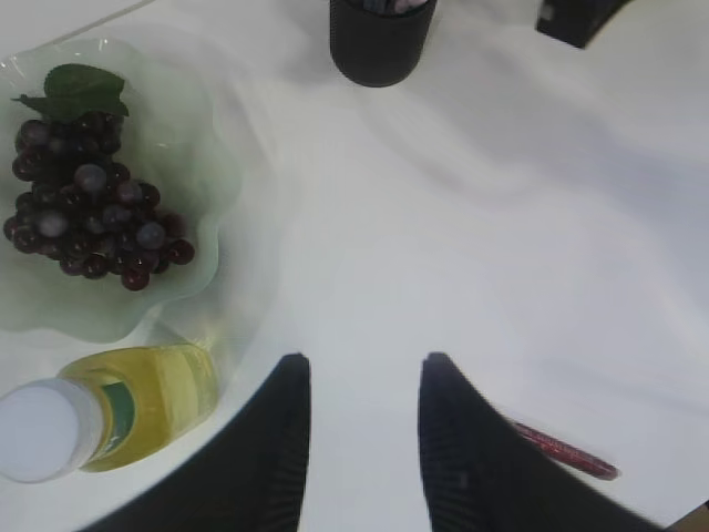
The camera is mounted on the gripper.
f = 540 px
1. Tell me if the tool tip is pointed at the pen holder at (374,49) with no more than 40 mm of miss.
no
2. Distance and direction, both horizontal and vertical, from the gripper's aim to the bottle, in mm?
113 mm to the left, 86 mm down
3. How far is the grape at (151,235) from where the fingertips are, in mm?
283 mm
4. How much farther forward along the gripper's pointing direction is the pen holder than the fingertips, in mm?
336 mm
